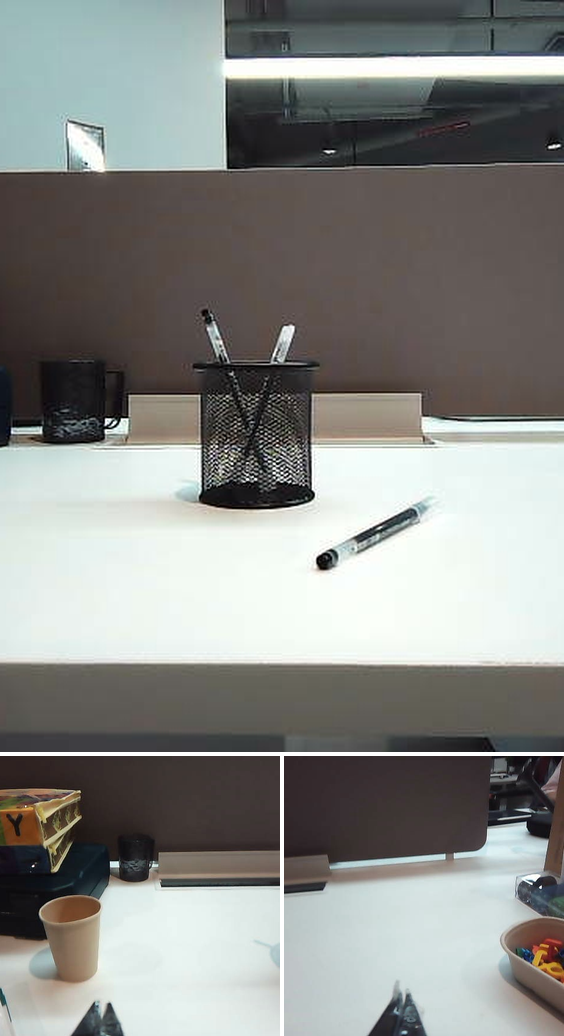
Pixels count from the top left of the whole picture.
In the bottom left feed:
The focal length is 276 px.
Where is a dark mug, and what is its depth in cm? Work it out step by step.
Location: (135, 856)
Opposite edges: (135, 834), (135, 881)
Span in pixels = 881 - 834 = 47 px
Physical span ≈ 11.5 cm
Distance from the camera = focal length * physical span / span in pixels = 276 * 11.5 / 47 = 67.5 cm
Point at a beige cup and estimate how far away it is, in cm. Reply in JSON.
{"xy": [72, 937], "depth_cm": 31.9}
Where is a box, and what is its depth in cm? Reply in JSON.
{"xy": [1, 832], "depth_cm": 40.4}
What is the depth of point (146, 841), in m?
0.639
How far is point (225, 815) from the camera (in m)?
0.671
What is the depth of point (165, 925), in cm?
48.0
